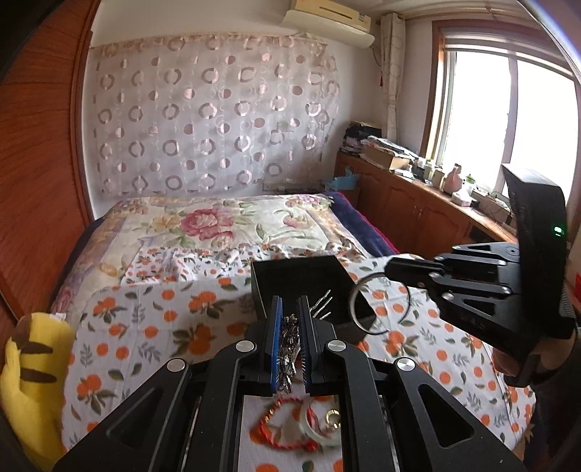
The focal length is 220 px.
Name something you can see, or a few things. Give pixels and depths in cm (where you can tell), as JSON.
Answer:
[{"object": "yellow plush toy", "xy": [29, 385]}, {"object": "pale jade-like bangle", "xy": [320, 427]}, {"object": "thin silver bangle", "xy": [378, 303]}, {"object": "silver filigree hairpin", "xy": [289, 345]}, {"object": "black box", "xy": [291, 276], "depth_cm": 32.0}, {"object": "orange-print bedspread", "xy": [163, 320], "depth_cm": 25.7}]

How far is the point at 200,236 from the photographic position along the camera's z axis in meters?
0.925

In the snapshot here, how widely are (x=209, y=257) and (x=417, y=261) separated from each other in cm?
73.9

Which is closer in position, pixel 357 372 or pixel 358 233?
pixel 357 372

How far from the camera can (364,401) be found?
4.8cm

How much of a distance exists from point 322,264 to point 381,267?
0.158m

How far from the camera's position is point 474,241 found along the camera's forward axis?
0.965 m

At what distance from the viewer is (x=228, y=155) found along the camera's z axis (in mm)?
1794

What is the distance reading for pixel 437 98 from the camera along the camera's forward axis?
127.5cm

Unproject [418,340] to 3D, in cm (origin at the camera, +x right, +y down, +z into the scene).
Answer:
(18.9, 13.8, 26.9)

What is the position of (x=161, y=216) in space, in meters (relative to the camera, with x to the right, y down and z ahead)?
(-0.662, -0.158, 1.011)

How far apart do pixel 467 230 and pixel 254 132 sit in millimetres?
1786

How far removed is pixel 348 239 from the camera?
39.39 inches

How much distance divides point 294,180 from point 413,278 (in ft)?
6.751

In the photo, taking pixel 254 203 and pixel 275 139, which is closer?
pixel 254 203

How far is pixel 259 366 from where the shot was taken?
0.226ft

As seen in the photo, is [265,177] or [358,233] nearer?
[358,233]

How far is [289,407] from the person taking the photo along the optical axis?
18.9cm
